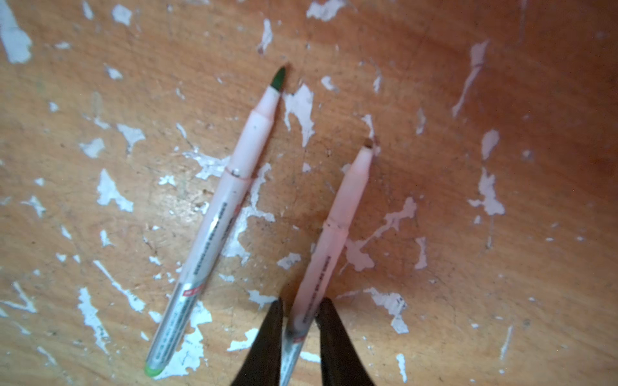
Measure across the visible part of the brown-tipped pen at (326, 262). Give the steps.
Actual size ≈ 1.0 cm
Opposite edges: (311, 257), (335, 266)
Size in the image = √((335 − 311)² + (266 − 257)²) = 26 px
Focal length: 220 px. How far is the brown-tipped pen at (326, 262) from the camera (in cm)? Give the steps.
Distance from the camera = focal length × actual size ÷ size in the image = 220 × 1.0 ÷ 26 = 8.5 cm
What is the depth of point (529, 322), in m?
0.103
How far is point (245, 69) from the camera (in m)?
0.073
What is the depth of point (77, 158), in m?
0.082
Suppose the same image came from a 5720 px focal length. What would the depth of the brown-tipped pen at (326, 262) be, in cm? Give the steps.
Distance from the camera = focal length × actual size ÷ size in the image = 5720 × 1.0 ÷ 26 = 220.0 cm
